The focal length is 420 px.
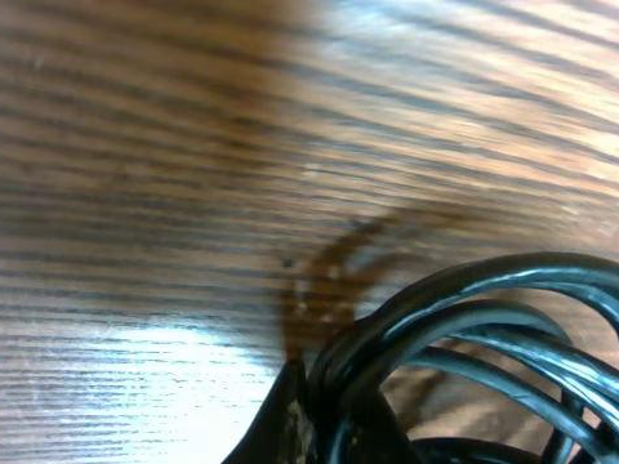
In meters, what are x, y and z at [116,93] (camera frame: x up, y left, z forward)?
(0.021, 0.029, 0.066)

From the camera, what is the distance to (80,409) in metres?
0.095

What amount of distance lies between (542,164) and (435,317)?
0.039 metres

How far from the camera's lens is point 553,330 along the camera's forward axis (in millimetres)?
90

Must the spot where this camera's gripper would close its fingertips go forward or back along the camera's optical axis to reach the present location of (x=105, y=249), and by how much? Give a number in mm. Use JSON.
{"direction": "back", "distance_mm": 17}

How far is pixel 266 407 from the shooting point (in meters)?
0.071

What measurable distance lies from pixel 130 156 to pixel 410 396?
88mm

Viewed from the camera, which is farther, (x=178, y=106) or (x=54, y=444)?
(x=54, y=444)

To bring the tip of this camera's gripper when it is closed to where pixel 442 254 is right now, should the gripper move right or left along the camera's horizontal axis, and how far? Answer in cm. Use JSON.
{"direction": "right", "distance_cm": 2.5}

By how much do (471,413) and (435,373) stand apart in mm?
22

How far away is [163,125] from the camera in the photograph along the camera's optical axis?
0.226 feet

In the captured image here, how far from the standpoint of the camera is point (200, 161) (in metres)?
0.073

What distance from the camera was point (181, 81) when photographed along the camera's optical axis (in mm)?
66

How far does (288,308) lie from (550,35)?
0.072 metres

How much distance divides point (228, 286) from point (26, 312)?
38 millimetres

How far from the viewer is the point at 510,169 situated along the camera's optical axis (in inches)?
3.24

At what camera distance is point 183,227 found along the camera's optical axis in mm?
78

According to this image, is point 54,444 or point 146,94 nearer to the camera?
point 146,94

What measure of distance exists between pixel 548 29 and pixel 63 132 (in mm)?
82

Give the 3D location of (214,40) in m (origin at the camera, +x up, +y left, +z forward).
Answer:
(0.029, 0.014, 0.064)

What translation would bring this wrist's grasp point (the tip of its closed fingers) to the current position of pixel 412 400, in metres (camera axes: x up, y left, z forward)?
(-0.011, -0.023, 0.015)

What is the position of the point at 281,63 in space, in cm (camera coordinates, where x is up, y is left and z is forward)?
(2.7, 0.4, 6.7)

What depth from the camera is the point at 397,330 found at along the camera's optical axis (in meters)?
0.078

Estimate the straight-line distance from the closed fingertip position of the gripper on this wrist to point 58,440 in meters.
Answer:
0.064

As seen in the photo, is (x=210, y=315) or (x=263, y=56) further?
(x=210, y=315)
